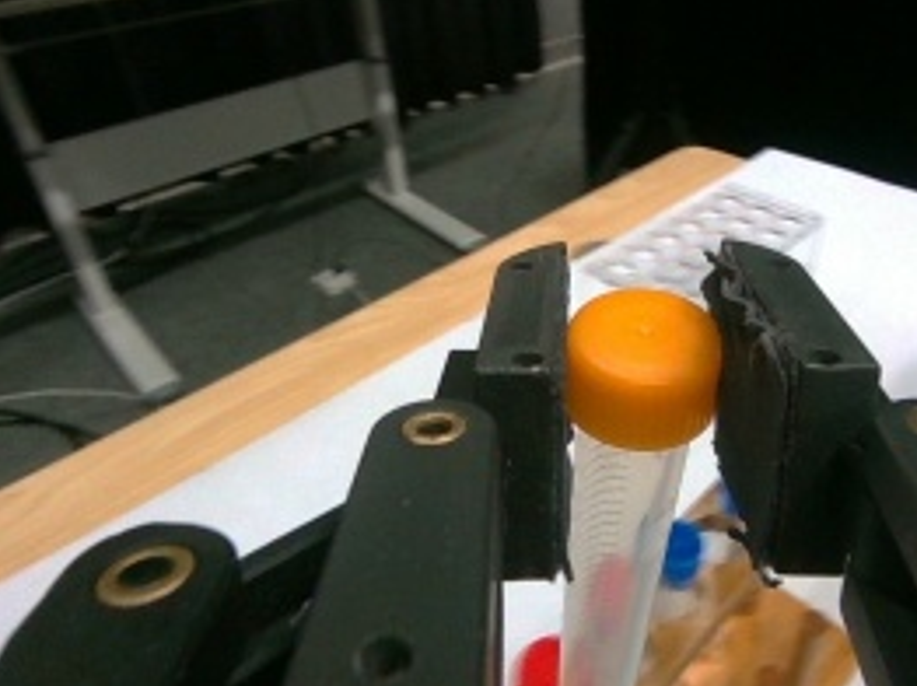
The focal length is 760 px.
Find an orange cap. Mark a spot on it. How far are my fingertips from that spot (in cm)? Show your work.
Where the fingertips would meet: at (635, 335), depth ~ 11.4 cm
Orange cap: at (642, 369), depth ~ 8.8 cm
Forward = object depth - fingertip depth = 8.8 - 11.4 = -2.6 cm
Right of the fingertips ~ -0.1 cm
Down from the fingertips ~ 0.2 cm
Distance = sqrt(forward**2 + right**2 + down**2) = sqrt((-2.6)**2 + (-0.1)**2 + 0.2**2) = 2.6 cm
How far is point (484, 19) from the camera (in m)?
2.640
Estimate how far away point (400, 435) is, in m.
0.069
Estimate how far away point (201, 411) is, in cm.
50.7
